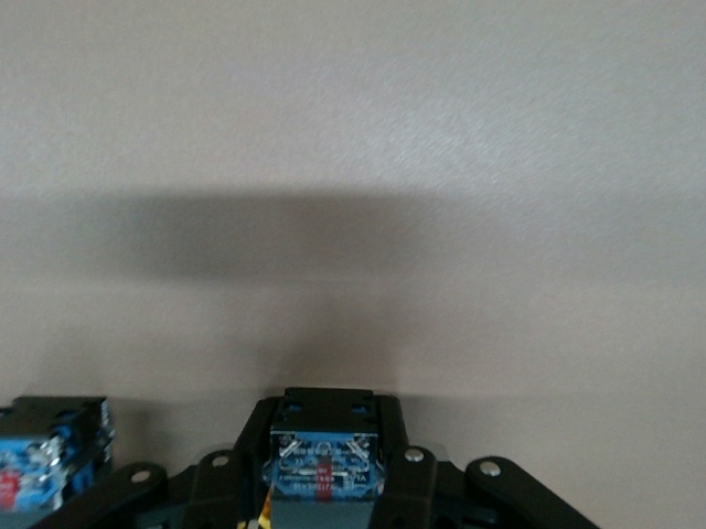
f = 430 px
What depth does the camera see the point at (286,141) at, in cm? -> It's about 14.2 cm away.
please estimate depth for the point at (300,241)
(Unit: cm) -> Its depth is about 14.8 cm.
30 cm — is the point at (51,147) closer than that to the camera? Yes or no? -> yes
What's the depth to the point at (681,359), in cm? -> About 15.6 cm from the camera.
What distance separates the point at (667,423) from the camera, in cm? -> I'd say 16.0 cm.
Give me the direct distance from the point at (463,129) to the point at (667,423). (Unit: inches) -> Looks like 5.3 in.
